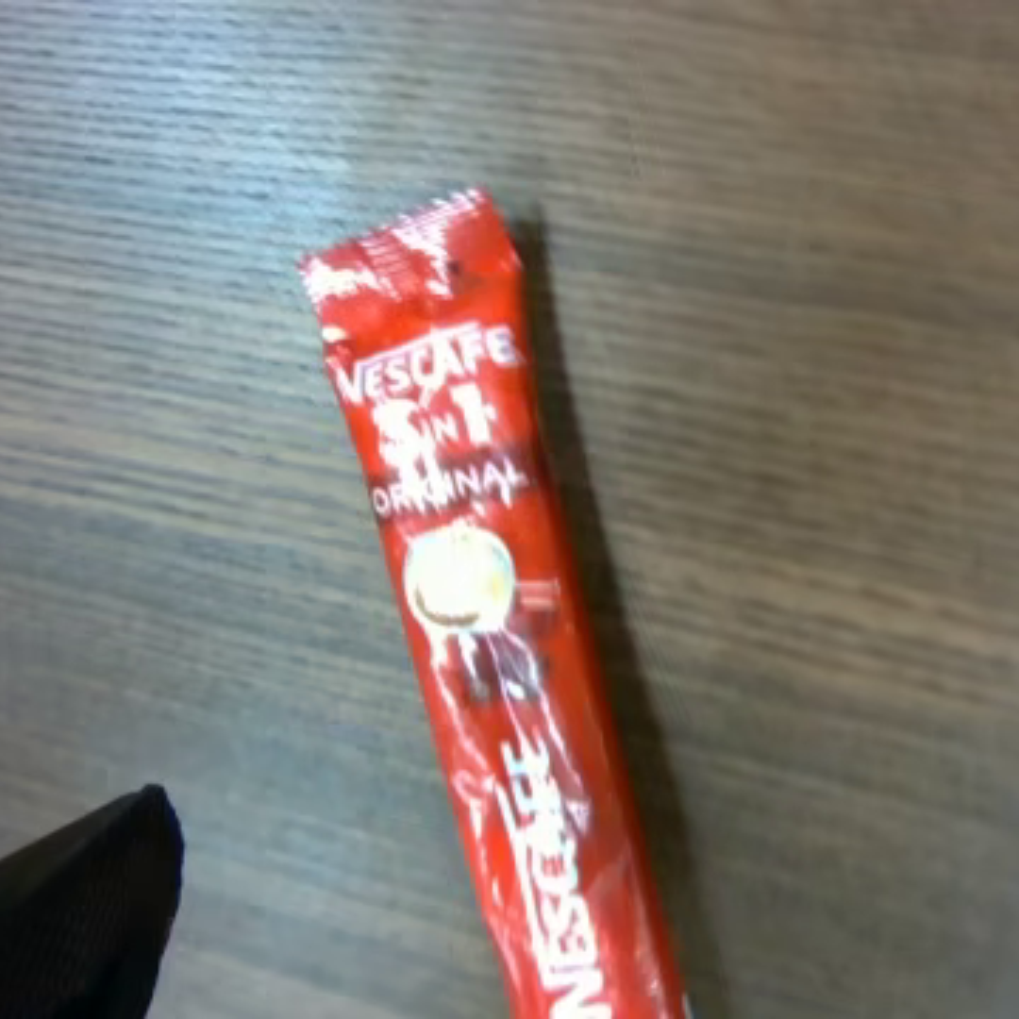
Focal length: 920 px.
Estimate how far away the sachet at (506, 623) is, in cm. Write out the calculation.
True span ≈ 2.7 cm
Edge pixels: (411, 650), (577, 604)
Span in pixels = √((577 − 411)² + (650 − 604)²) = 172 px
Distance = focal length × true span / span in pixels = 920 × 2.7 / 172 = 14.4 cm
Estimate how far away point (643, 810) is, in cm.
14.7
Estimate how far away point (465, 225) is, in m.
0.132
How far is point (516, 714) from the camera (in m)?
0.137
